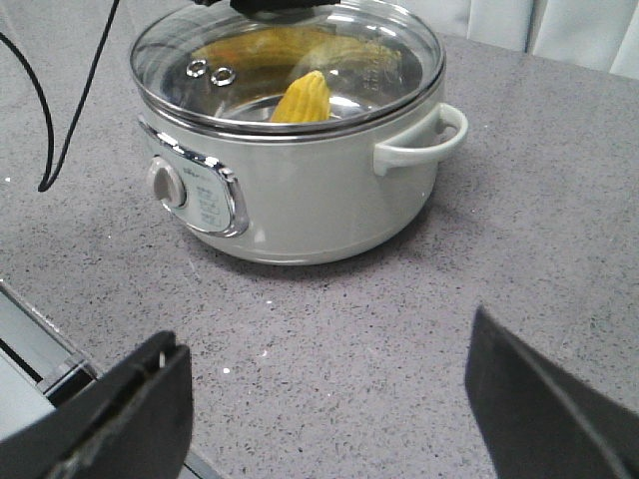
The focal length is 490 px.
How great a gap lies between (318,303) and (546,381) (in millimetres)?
300

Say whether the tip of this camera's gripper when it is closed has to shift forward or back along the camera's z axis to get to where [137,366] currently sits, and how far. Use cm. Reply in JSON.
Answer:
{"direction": "back", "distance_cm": 2.2}

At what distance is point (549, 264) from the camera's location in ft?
1.311

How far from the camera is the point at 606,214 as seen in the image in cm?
44.1

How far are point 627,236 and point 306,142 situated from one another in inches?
11.77

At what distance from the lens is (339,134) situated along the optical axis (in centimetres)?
30.7

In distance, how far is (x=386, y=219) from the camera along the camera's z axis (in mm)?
372

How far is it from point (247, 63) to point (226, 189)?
195 millimetres

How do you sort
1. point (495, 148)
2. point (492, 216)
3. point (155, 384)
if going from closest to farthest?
point (155, 384), point (492, 216), point (495, 148)

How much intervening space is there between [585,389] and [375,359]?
10.59 inches

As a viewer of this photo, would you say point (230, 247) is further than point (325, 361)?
Yes

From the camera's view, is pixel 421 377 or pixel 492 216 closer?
pixel 421 377

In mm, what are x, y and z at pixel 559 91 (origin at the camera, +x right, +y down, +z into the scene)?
(292, -164, 596)

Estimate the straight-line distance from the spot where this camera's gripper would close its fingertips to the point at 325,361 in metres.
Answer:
0.235

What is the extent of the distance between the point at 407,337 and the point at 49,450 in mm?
308

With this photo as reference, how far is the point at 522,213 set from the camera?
17.52 inches

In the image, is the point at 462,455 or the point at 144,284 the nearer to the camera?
the point at 462,455

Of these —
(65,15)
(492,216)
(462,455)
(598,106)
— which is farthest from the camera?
(65,15)

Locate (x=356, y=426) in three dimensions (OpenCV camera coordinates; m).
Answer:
(0.025, 0.125, 0.310)

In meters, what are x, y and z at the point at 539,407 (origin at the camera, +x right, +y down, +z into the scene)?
(0.037, 0.030, 0.082)

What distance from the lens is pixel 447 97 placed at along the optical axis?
0.599 m

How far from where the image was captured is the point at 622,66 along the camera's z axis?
61.6cm

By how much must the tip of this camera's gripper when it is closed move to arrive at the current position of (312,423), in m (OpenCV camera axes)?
(-0.006, 0.092, 0.196)

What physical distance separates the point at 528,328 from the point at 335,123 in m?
0.204

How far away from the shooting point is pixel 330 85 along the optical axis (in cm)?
48.2

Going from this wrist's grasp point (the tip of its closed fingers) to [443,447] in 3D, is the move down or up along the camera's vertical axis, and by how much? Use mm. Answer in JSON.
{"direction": "down", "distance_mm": 100}

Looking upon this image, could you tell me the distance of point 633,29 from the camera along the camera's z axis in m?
0.586
